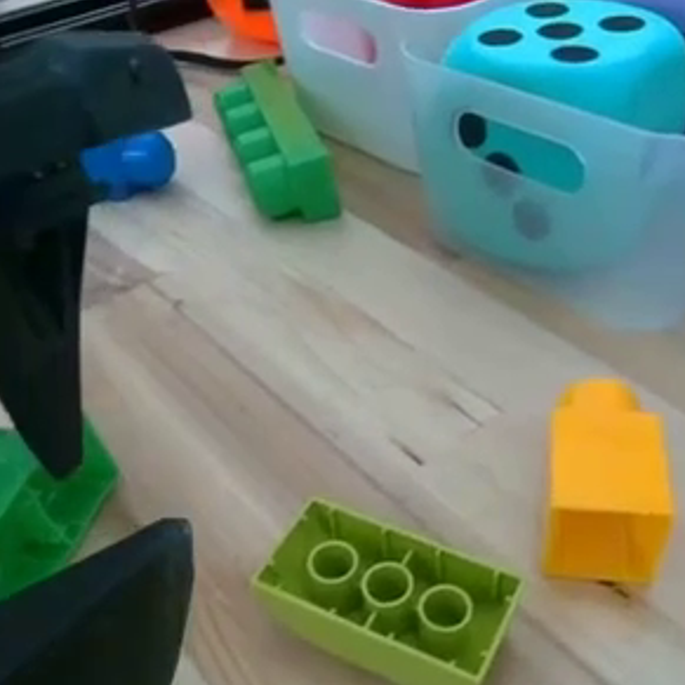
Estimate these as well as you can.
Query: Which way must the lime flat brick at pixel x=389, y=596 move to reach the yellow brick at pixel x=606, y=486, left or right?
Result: Right.
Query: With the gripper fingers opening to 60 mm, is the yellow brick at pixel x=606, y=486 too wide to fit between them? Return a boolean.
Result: False
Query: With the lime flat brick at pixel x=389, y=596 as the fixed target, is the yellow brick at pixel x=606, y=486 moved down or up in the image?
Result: Down.
